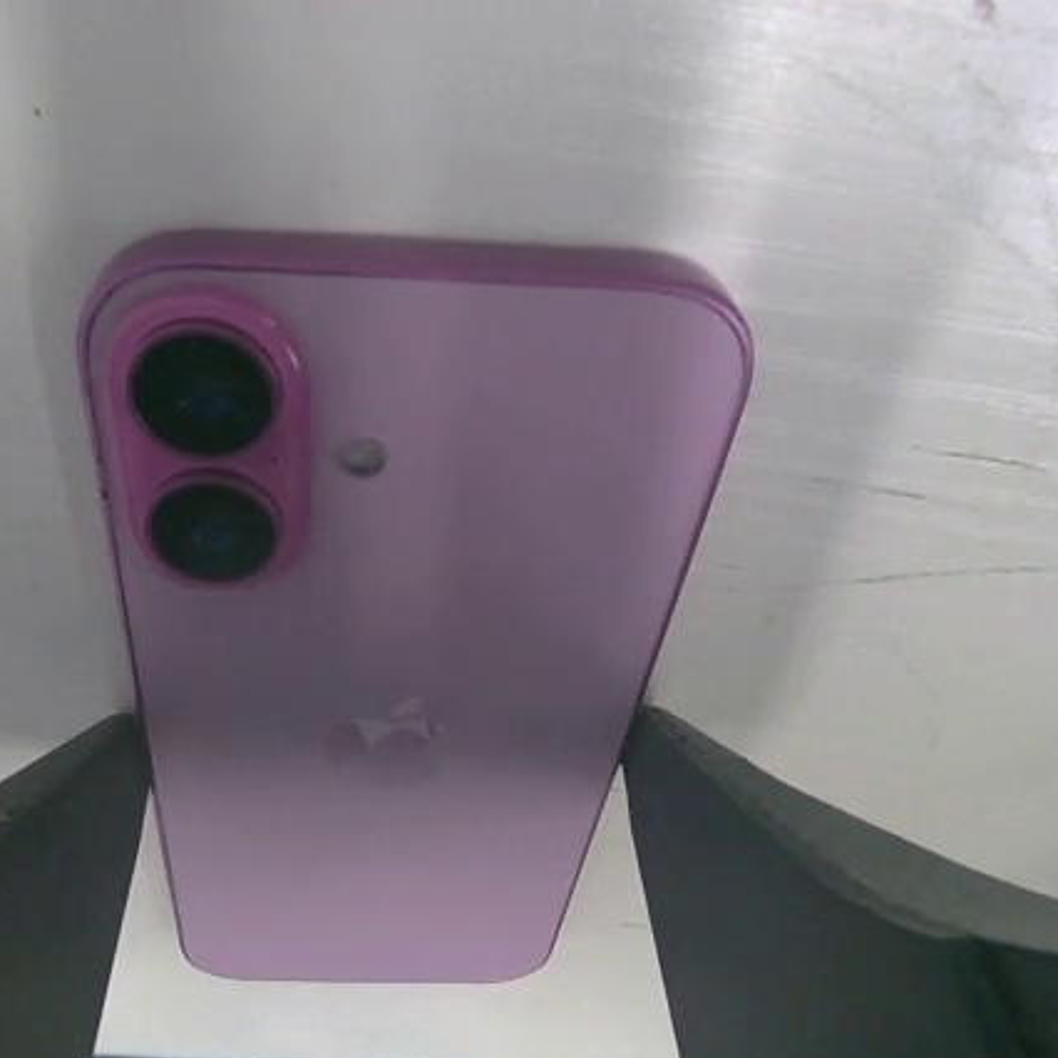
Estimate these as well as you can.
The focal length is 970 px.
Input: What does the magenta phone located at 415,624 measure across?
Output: 73 millimetres
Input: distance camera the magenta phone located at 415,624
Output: 127 millimetres
